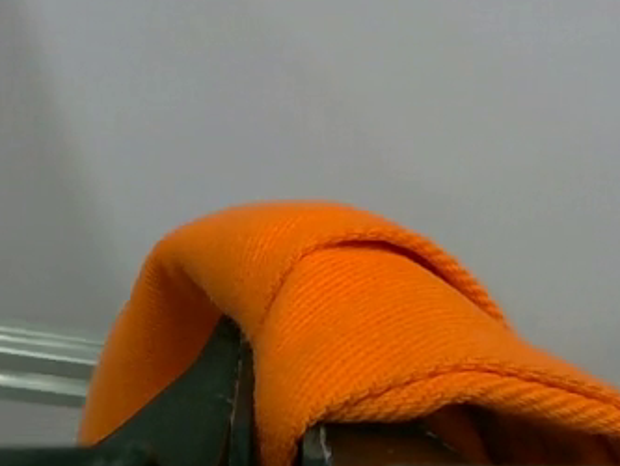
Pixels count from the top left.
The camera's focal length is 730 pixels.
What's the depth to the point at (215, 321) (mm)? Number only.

134

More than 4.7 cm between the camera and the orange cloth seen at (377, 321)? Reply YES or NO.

YES

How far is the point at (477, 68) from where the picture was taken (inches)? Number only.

23

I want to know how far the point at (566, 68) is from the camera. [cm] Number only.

59

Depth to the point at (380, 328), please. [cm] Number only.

9

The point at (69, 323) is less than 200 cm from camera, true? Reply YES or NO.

YES

